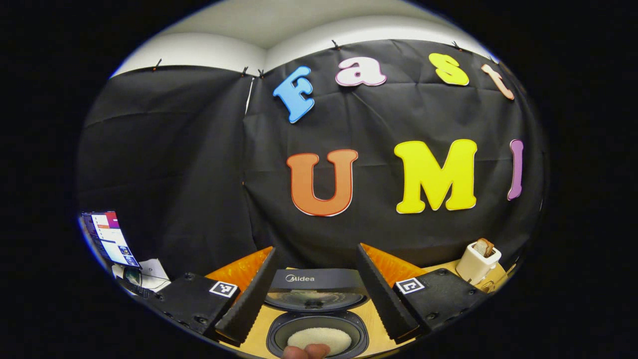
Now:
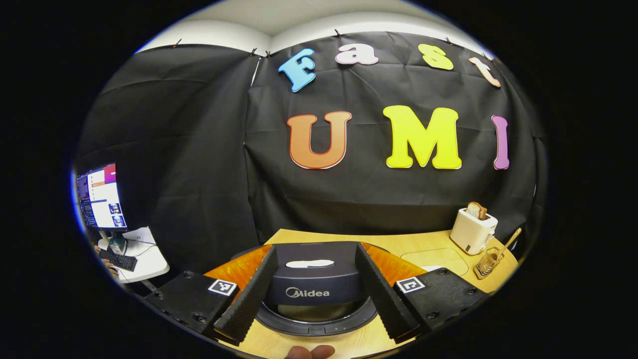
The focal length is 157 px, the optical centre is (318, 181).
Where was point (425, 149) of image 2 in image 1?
[439, 191]
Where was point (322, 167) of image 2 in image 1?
[328, 215]
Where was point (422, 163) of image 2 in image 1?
[435, 207]
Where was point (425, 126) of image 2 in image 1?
[441, 165]
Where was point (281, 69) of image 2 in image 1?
[276, 93]
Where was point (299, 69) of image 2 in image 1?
[295, 93]
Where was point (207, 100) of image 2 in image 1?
[199, 135]
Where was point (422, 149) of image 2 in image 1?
[436, 192]
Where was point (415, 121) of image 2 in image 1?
[431, 159]
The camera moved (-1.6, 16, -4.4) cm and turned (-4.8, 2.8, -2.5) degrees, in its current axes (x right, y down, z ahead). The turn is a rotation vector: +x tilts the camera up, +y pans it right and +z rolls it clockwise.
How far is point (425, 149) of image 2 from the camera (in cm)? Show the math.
In image 1: (439, 191)
Lens distortion: too large to triangulate
Depth by eye ~ 48.5 cm
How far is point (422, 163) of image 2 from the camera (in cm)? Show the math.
In image 1: (435, 207)
Lens distortion: too large to triangulate
Depth by eye ~ 50.3 cm
